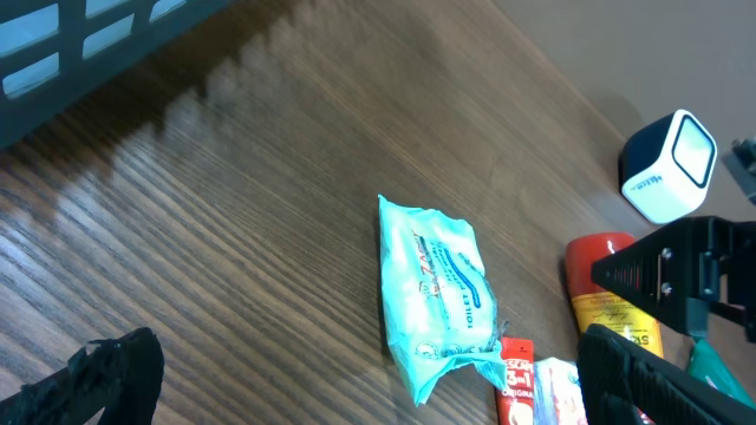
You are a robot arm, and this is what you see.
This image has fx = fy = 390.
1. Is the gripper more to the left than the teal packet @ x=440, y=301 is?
Yes.
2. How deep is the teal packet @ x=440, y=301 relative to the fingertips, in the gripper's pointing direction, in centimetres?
10 cm.
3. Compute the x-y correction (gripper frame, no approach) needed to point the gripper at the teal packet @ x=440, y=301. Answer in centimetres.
3 cm right, then 6 cm down.
